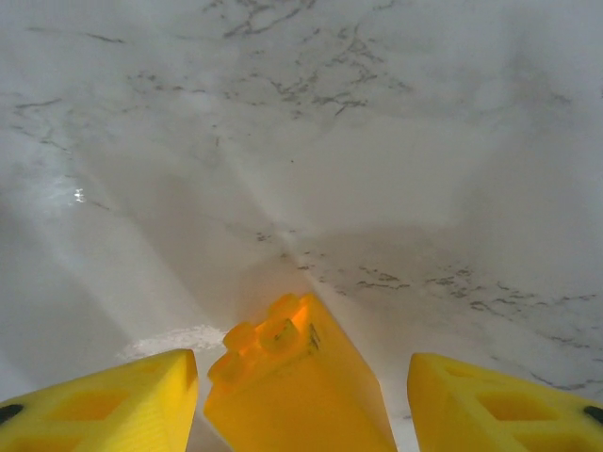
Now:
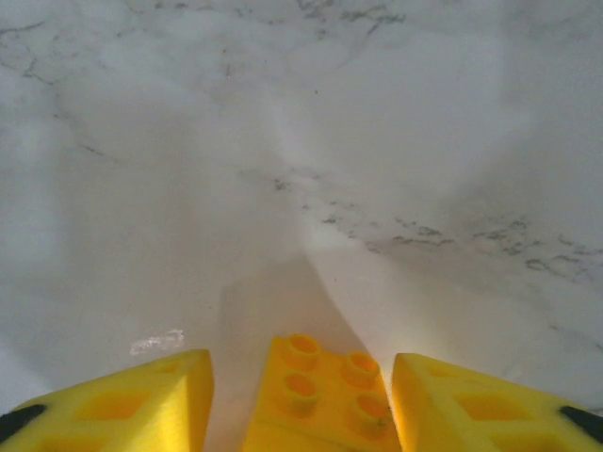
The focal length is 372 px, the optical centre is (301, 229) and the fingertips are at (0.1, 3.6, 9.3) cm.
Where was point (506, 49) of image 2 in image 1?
[451, 130]
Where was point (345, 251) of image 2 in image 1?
[316, 293]
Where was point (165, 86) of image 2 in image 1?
[163, 153]
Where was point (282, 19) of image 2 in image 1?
[263, 101]
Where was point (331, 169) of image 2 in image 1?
[305, 224]
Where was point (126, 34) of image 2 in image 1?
[131, 110]
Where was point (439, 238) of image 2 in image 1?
[397, 283]
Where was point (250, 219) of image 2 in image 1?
[235, 265]
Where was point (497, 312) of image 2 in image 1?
[447, 345]
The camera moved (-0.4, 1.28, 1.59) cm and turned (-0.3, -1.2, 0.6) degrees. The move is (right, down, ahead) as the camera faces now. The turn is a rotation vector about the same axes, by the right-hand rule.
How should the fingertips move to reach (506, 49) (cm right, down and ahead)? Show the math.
Same point in image 1: (451, 130)
Lens distortion: small
Corrected for the turn = (451, 130) rotated by (0.3, 1.2, -0.6) degrees = (459, 125)
Parallax in y = 125 - 49 = 76 px
Pixels from centre = 125 - 229 = -104 px
Depth = (focal length * move down - pixels from centre * move ahead) / parallax = (372 * 1.28 - (-104) * 1.59) / 76 = (476.16 - (-165.36)) / 76 = 641.52 / 76 = 8.4 cm
Right of the camera = (x - centre x) * depth / focal length = (506 - 301) * 8.4 / 372 = 4.6 cm
Down from the camera = (y - centre y) * depth / focal length = (49 - 229) * 8.4 / 372 = -4.1 cm
From the fingertips = (right, down, depth) - fingertips = (4.6, -4.1, 8.4) - (0.1, 3.6, 9.3) = (4.5, -7.7, -0.9) cm
Between the fingers? no
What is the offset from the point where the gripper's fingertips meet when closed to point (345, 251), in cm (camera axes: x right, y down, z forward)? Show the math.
Same point in image 1: (316, 293)
Lens distortion: small
Corrected for the turn = (316, 293) rotated by (0.3, 1.2, -0.6) degrees = (324, 291)
Parallax in y = 291 - 251 = 40 px
Pixels from centre = 291 - 229 = 62 px
Depth = (focal length * move down - pixels from centre * move ahead) / parallax = (372 * 1.28 - 62 * 1.59) / 40 = (476.16 - 98.58) / 40 = 377.58 / 40 = 9.4 cm
Right of the camera = (x - centre x) * depth / focal length = (345 - 301) * 9.4 / 372 = 1.1 cm
Down from the camera = (y - centre y) * depth / focal length = (251 - 229) * 9.4 / 372 = 0.6 cm
From the fingertips = (right, down, depth) - fingertips = (1.1, 0.6, 9.4) - (0.1, 3.6, 9.3) = (1.0, -3.0, 0.1) cm
Between the fingers? no
